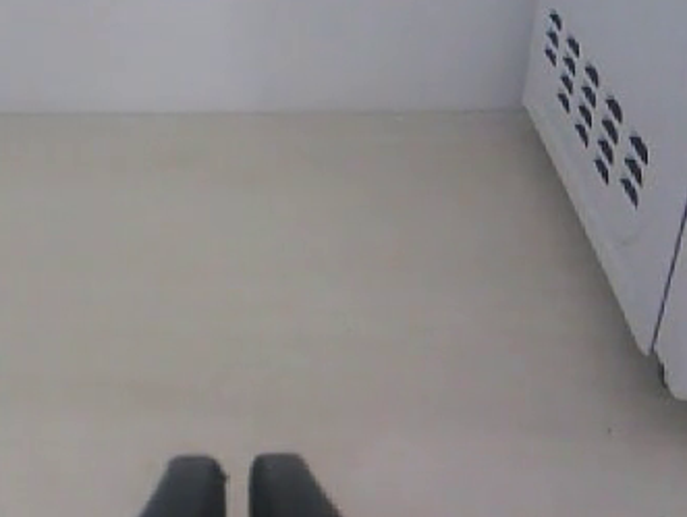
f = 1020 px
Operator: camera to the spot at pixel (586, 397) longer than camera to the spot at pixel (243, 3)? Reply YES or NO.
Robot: NO.
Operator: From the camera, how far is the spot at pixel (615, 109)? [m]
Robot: ~0.474 meters.
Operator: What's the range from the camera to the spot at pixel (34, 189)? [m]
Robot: ~0.561 meters.
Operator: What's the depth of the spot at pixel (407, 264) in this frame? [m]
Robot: ~0.515 meters.
